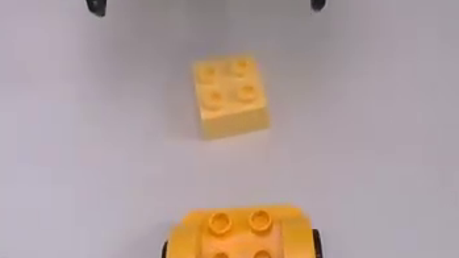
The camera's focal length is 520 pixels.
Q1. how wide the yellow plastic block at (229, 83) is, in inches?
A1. Around 1.3 inches, I'd say.

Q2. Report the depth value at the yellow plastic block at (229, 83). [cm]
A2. The yellow plastic block at (229, 83) sits about 25.5 centimeters away.

